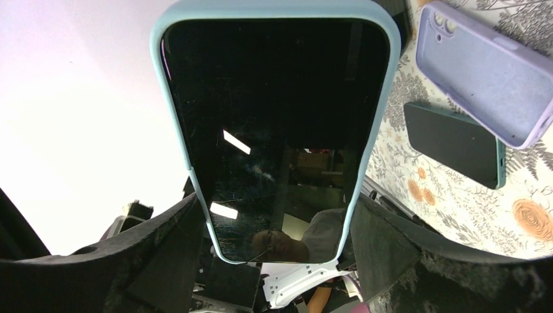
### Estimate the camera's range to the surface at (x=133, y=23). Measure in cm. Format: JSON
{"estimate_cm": 66.6}

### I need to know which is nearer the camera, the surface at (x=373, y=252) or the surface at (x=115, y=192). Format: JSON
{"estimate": "surface at (x=373, y=252)"}

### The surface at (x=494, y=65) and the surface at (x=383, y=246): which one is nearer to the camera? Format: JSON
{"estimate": "surface at (x=383, y=246)"}

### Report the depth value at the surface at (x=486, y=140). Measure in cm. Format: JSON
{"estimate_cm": 26.4}

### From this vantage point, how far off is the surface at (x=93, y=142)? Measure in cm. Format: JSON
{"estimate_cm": 73.3}

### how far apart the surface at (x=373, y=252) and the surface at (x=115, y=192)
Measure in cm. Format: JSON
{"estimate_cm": 83.7}

